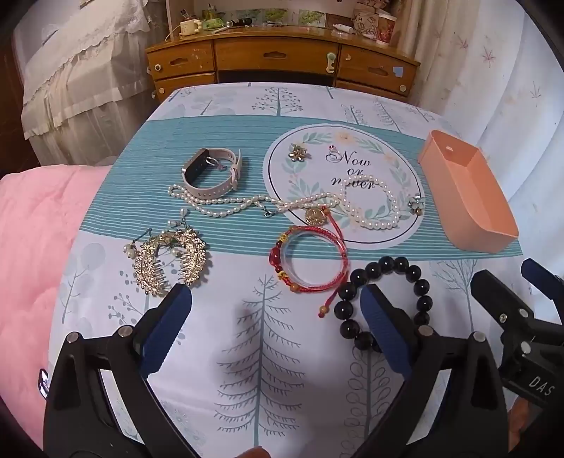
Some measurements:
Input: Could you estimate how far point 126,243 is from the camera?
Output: 18.6 centimetres
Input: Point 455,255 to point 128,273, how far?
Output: 34.8 centimetres
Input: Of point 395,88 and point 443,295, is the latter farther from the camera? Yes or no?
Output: no
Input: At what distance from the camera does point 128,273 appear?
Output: 16.9 centimetres
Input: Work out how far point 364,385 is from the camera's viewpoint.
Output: 12.2 centimetres
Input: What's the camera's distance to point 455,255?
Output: 18.4 centimetres
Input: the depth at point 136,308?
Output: 15.2 centimetres
